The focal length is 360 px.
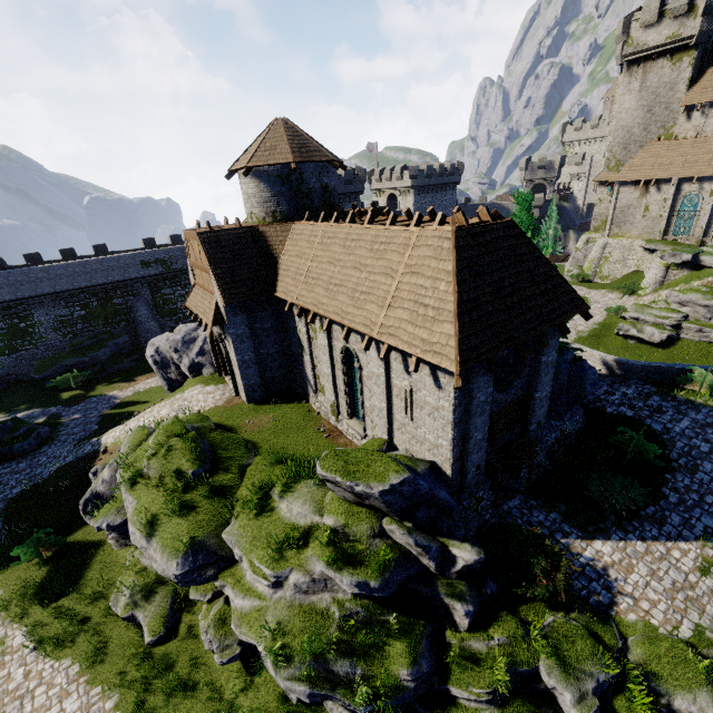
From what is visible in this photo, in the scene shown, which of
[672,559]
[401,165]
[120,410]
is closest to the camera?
[672,559]

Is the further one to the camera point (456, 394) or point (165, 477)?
point (165, 477)

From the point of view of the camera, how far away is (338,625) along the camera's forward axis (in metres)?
10.1

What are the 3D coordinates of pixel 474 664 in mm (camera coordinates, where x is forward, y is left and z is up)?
(9805, -3232, -8472)

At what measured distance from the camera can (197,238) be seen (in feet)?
57.1

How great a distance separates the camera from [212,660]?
1237 centimetres

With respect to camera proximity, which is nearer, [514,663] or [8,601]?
[514,663]

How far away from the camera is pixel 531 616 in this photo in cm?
1088

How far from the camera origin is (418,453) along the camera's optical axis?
1303cm

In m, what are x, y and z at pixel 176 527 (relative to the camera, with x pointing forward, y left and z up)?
(12.27, 6.19, -5.89)

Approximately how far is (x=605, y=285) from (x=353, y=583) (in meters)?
40.6

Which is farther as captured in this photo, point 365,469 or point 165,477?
point 165,477

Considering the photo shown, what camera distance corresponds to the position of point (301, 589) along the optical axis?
34.4 feet

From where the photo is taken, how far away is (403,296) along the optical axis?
11.4 meters

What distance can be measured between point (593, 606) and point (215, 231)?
2121cm

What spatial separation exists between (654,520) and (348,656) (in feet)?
40.3

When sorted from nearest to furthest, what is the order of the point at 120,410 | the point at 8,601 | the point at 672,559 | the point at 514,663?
the point at 514,663, the point at 672,559, the point at 8,601, the point at 120,410

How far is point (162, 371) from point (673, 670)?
28068mm

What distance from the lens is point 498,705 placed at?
31.1 ft

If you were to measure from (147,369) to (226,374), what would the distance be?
17.2 meters

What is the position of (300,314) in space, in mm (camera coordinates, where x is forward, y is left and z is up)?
(16375, 2584, 1919)

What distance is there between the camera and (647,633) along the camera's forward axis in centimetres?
1055

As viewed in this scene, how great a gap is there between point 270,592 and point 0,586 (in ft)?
46.7
